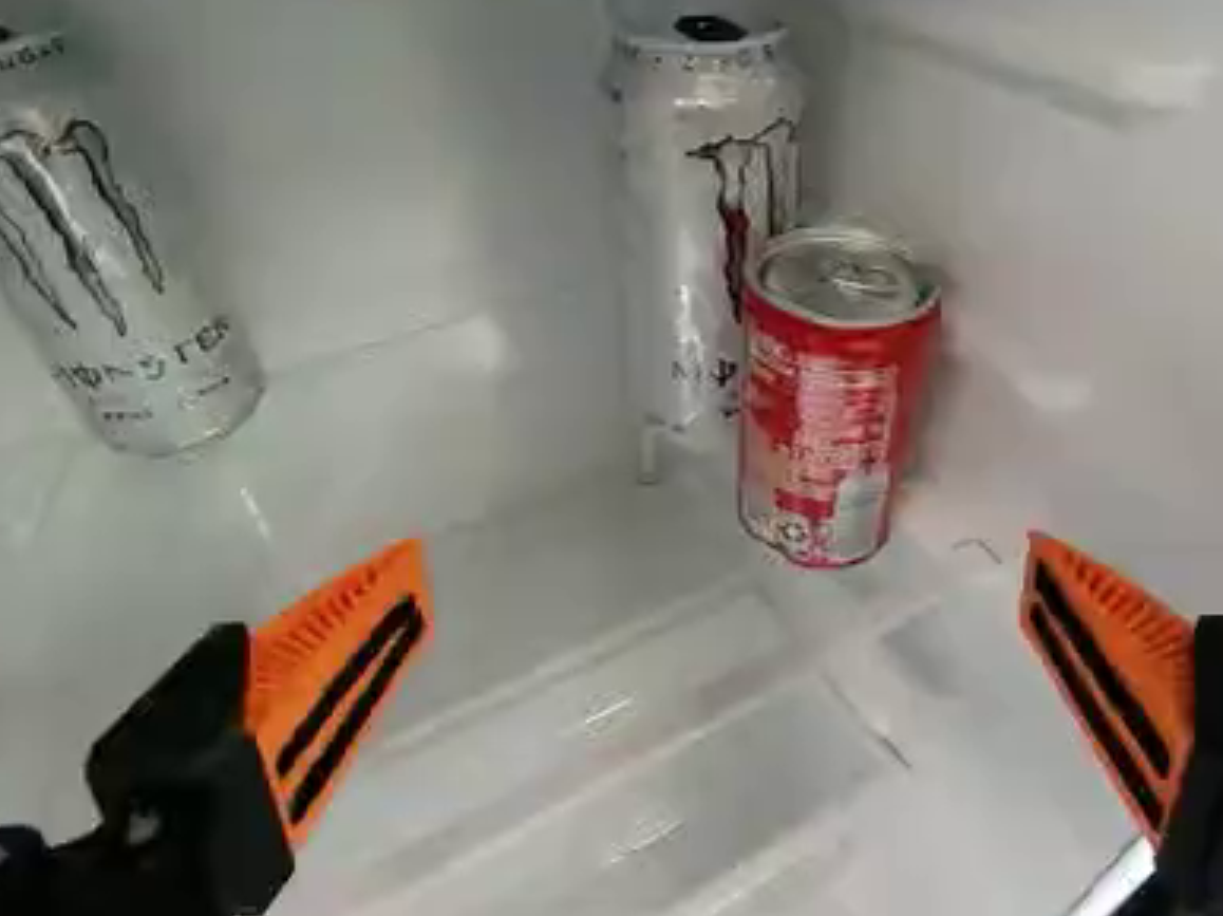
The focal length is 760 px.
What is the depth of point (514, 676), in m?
0.404
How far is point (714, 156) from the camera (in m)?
0.224
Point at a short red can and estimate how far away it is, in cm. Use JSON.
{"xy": [831, 407], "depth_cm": 21.1}
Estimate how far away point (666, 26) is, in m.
0.231
